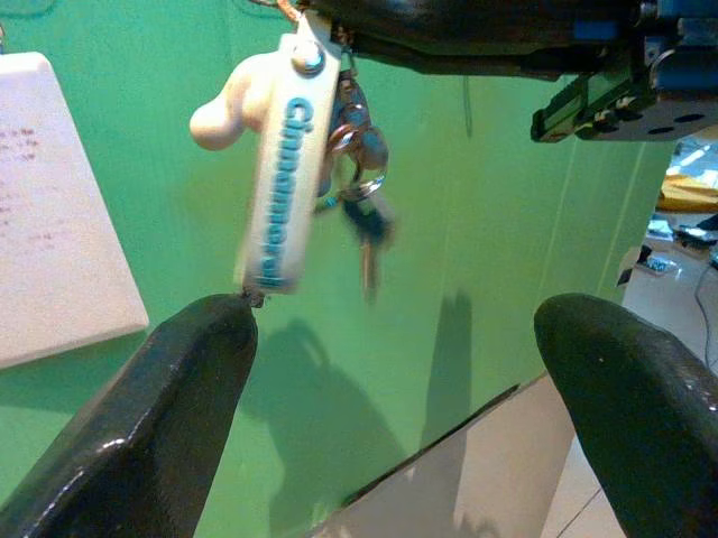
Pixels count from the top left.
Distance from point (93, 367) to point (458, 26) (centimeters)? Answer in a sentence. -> The segment joining point (458, 26) and point (93, 367) has a length of 14.0 cm.
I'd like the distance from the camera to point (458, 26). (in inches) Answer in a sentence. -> The camera is separated from point (458, 26) by 3.6 in.
